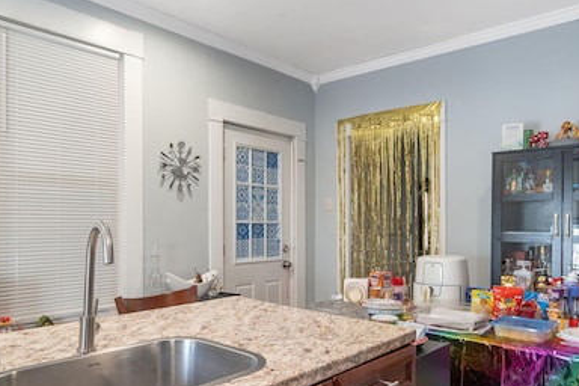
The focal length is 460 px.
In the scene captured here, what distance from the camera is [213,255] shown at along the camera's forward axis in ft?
11.3

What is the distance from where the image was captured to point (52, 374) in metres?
1.11

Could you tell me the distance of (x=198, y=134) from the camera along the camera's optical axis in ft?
11.3

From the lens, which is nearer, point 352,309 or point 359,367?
point 359,367

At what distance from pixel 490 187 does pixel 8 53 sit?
3139 millimetres

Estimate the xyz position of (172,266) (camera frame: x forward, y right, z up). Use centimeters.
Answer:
(321, -82, -52)

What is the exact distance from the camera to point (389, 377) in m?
1.30

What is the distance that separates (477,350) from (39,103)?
106 inches

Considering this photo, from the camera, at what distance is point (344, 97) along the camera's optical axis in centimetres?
427

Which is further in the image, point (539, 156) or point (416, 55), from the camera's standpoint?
point (416, 55)

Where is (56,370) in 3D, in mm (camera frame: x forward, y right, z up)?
(1116, -574, -440)

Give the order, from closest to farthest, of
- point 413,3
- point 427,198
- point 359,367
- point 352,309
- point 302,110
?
1. point 359,367
2. point 352,309
3. point 413,3
4. point 427,198
5. point 302,110

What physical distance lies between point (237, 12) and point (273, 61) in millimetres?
848

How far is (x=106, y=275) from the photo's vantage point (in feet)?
9.57

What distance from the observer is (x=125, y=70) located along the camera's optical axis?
10.1ft

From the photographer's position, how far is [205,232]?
3.44 meters

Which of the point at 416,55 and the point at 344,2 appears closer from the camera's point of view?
the point at 344,2

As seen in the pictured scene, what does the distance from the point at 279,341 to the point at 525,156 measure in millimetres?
2329

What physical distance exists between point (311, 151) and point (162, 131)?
1.60 meters

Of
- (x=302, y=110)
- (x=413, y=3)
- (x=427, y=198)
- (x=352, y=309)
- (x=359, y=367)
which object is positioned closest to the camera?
(x=359, y=367)

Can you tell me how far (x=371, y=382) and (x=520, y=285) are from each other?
68.7 inches

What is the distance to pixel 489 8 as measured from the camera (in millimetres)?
3053

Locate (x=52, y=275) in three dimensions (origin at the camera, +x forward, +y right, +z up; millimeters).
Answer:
(2689, -1381, -486)
